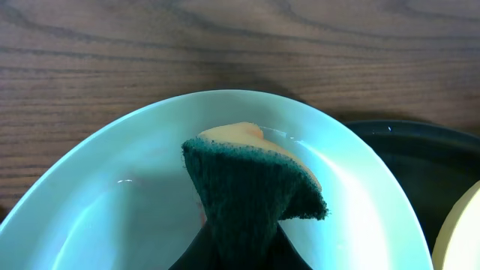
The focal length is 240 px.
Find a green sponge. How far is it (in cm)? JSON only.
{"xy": [257, 190], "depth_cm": 6.4}
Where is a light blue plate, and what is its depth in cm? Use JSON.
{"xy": [107, 214], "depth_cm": 12.2}
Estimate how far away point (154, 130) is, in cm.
12.5
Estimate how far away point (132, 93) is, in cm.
15.7
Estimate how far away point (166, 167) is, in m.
0.129
